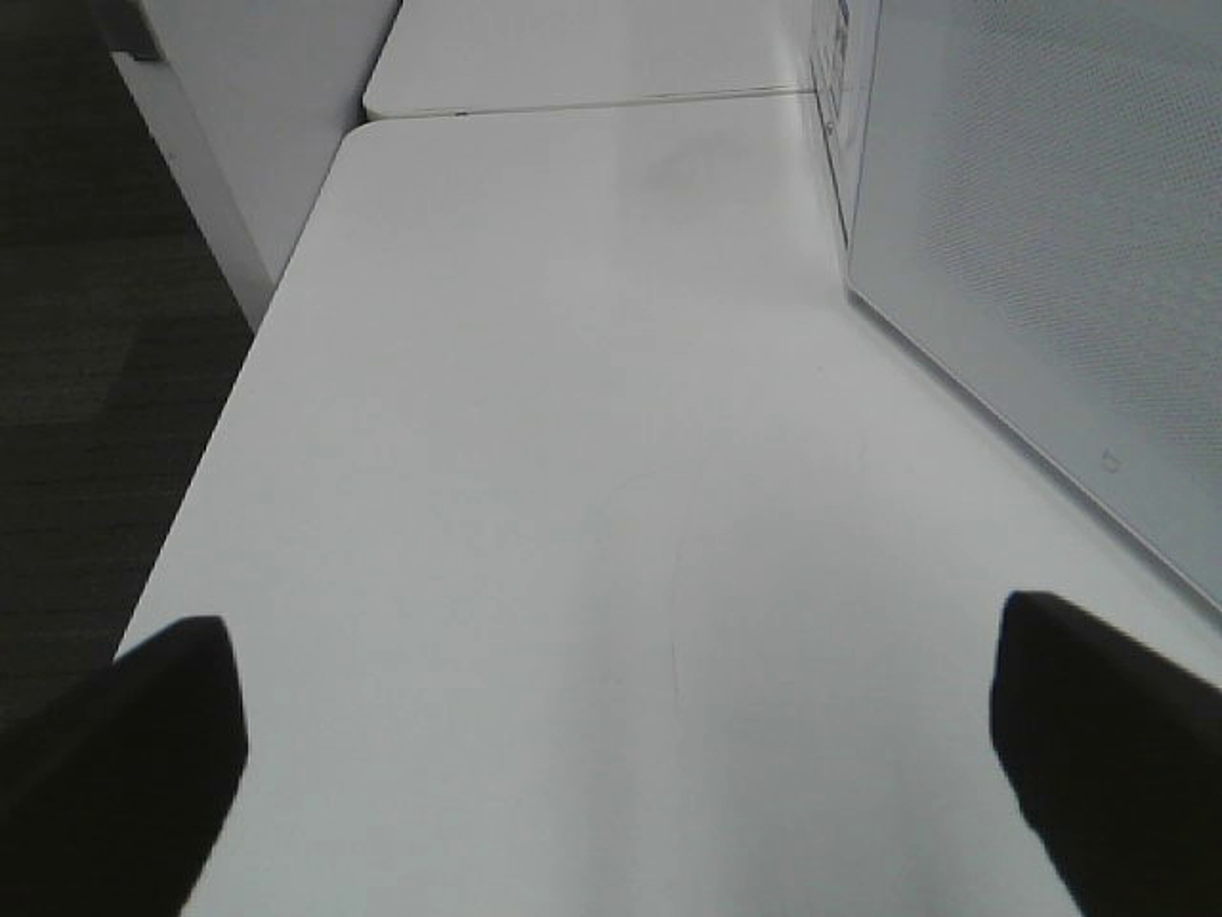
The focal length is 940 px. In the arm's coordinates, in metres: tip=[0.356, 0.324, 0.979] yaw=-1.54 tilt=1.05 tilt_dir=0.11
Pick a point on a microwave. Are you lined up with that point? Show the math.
Microwave: pixel (1024, 151)
Spot straight below the gripper: below the image
Error right in the image: about 0.150 m
Error up in the image: about 0.265 m
Image right, in the arm's axes = (cos(yaw), sin(yaw)) = (cos(-1.54), sin(-1.54)) = (0.031, -1.000)
Image up, in the arm's axes = (-sin(yaw), cos(yaw)) = (1.000, 0.031)
Move = error right * image right + error up * image up = 0.150 * (0.031, -1.000) + 0.265 * (1.000, 0.031) = (0.270, -0.142) m
Target = tip + move = (0.356, 0.324) + (0.270, -0.142) = (0.626, 0.182) m
Distance to move = sqrt(0.270^2 + (-0.142)^2) = 0.305 m
Lined up (within 0.02 m)? 0.305 >= 0.02, so no
